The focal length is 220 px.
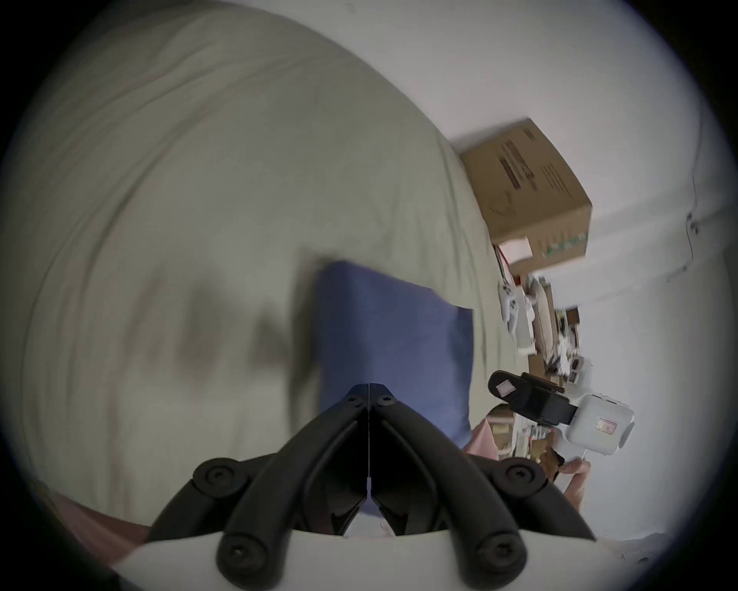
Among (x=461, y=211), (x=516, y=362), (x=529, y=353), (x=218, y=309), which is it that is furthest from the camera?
(x=529, y=353)

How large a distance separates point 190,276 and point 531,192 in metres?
1.091

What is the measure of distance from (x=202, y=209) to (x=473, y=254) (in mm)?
561

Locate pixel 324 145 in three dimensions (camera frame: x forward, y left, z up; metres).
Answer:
(0.225, 0.055, 0.186)

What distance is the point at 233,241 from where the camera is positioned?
0.435 ft

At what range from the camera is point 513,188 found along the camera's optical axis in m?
0.766

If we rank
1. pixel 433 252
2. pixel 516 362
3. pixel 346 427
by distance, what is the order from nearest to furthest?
pixel 346 427, pixel 433 252, pixel 516 362

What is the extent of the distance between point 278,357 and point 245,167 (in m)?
0.160

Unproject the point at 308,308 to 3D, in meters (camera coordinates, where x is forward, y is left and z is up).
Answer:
(0.164, 0.047, -0.009)

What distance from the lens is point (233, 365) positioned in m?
0.115

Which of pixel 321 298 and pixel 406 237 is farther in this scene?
pixel 406 237

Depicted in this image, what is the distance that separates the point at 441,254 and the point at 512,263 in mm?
873

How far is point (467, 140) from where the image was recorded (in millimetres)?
915

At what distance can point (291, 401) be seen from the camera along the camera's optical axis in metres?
0.135

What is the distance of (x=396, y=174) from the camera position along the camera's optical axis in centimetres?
33.3

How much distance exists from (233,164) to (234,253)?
0.084 meters

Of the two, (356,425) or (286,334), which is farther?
(286,334)

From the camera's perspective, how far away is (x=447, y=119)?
0.804m

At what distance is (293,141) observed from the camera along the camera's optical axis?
0.628 feet

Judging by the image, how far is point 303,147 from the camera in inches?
7.87

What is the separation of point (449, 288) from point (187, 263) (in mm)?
350

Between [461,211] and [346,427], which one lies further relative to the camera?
[461,211]

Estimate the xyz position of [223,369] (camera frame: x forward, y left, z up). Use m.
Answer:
(0.110, 0.089, -0.044)
